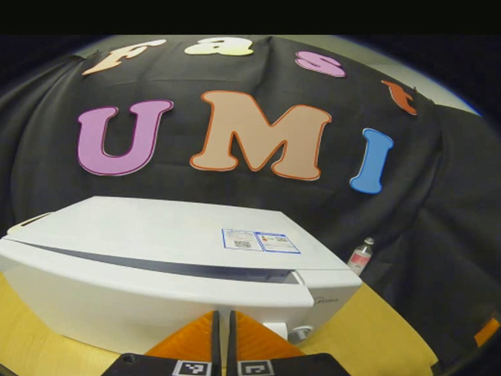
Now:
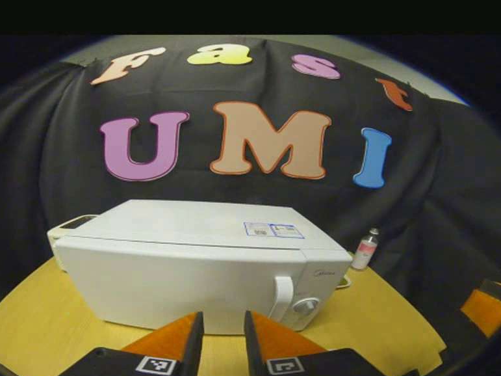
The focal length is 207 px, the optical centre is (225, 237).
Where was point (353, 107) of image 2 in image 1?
[356, 106]
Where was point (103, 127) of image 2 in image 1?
[81, 117]
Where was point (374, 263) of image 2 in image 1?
[364, 274]
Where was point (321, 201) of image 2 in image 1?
[313, 205]
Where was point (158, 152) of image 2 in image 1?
[134, 143]
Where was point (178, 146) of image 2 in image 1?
[157, 137]
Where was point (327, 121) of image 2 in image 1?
[326, 118]
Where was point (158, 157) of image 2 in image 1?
[133, 149]
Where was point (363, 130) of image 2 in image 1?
[364, 130]
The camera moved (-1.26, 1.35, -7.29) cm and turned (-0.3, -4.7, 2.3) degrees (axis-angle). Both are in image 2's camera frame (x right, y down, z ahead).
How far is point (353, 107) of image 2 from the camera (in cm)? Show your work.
Same point in image 1: (356, 106)
Lens distortion: too large to triangulate
Estimated depth: about 43.6 cm
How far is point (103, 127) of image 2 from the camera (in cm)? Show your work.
Same point in image 1: (81, 117)
Lens distortion: too large to triangulate
Estimated depth: about 51.2 cm
